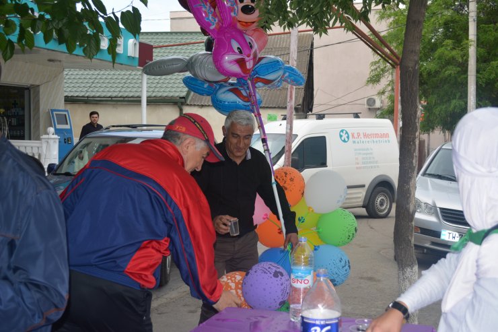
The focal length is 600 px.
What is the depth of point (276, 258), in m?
4.84
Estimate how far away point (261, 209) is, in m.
5.45
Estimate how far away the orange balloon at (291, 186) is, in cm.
552.7
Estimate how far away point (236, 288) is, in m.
3.96
